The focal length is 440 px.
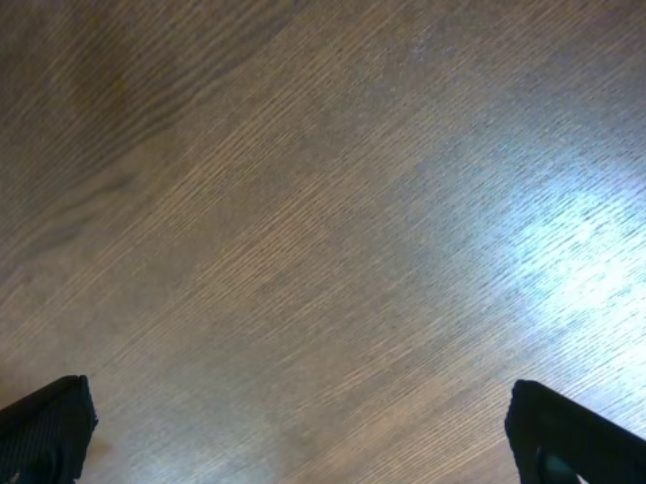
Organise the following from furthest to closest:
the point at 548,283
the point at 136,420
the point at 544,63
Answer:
the point at 136,420, the point at 548,283, the point at 544,63

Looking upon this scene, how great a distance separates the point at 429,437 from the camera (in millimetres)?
301

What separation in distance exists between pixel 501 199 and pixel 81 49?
9.58 inches

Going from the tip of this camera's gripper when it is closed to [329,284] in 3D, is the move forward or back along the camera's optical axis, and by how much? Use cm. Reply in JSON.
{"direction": "forward", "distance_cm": 17.2}

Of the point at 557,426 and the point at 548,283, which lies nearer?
the point at 557,426

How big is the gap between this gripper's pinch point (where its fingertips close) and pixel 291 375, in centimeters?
19.9

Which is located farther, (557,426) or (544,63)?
(544,63)

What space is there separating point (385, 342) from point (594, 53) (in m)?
0.19

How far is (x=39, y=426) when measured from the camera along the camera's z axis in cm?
7.4

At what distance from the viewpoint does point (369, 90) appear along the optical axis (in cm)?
23.2

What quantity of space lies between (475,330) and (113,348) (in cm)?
23.3

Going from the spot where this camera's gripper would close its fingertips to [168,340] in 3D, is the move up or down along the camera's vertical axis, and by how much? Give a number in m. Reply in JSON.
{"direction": "down", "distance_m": 0.030}

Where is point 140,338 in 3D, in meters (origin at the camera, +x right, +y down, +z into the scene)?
(-0.119, 0.063, 0.277)

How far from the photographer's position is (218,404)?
0.29 m

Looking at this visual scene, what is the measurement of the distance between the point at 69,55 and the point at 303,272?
0.18 metres

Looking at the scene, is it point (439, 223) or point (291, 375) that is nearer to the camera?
point (439, 223)

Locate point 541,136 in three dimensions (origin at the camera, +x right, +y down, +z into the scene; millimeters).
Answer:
(117, -57, 240)

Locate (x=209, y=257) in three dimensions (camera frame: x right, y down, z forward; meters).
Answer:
(-0.069, 0.009, 0.260)

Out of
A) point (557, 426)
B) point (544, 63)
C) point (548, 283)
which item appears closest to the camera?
point (557, 426)

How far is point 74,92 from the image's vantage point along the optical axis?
9.07 inches

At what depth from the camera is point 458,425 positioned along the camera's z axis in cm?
29.8

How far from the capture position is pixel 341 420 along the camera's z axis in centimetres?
29.7

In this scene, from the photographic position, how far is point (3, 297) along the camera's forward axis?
0.27m

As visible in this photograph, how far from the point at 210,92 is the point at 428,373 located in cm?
21.6

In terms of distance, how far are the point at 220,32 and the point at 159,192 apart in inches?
3.69

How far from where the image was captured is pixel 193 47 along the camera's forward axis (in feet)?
0.74

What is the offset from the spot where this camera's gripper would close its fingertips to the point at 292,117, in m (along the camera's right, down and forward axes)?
(-0.011, -0.102, 0.141)
